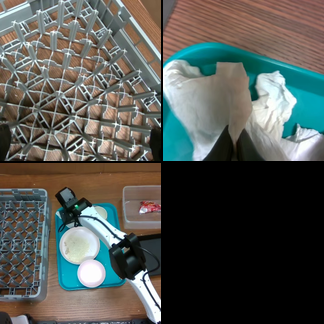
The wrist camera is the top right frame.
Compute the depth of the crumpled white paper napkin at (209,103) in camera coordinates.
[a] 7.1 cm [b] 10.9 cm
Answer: b
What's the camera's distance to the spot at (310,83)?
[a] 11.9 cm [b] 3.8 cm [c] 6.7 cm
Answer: a
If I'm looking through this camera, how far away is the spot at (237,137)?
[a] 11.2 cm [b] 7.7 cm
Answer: b
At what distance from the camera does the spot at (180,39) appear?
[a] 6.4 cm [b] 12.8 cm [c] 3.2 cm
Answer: b
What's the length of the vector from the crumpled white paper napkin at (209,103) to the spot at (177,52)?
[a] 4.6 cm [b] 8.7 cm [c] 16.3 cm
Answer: a
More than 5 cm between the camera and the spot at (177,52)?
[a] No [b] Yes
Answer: b
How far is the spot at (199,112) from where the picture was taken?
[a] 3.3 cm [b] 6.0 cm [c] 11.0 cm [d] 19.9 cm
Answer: c
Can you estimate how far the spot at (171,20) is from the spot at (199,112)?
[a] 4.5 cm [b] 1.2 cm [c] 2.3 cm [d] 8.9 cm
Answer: d
